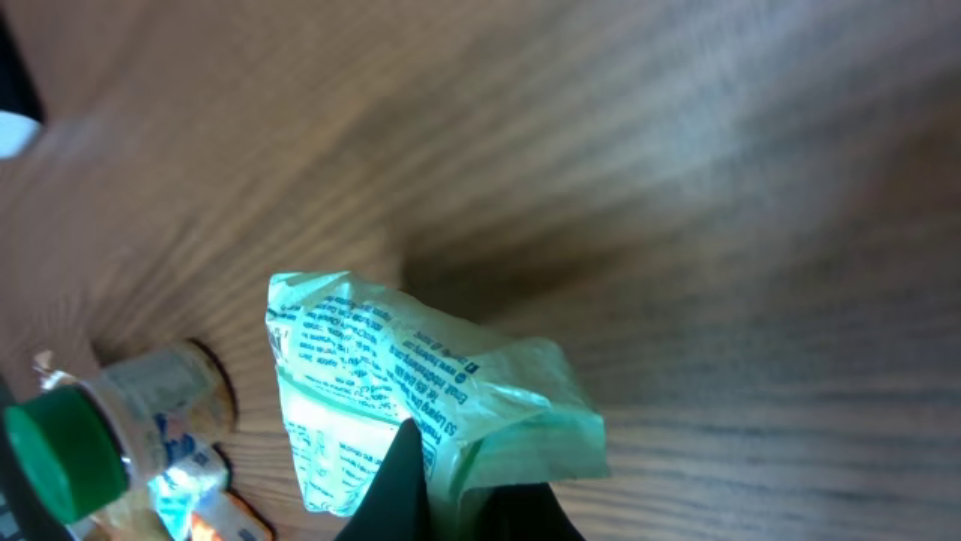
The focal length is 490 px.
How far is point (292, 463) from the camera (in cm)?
27.6
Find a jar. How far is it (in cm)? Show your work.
Pixel: (101, 433)
Opposite edges: (102, 372), (146, 481)
Apparent size = √((146 - 102)² + (481 - 372)²) = 118 px
Real size ≈ 6.1 cm
Depth = focal length × real size / apparent size = 490 × 6.1 / 118 = 25.3 cm
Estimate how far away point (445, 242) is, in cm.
17.3
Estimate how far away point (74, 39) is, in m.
0.274
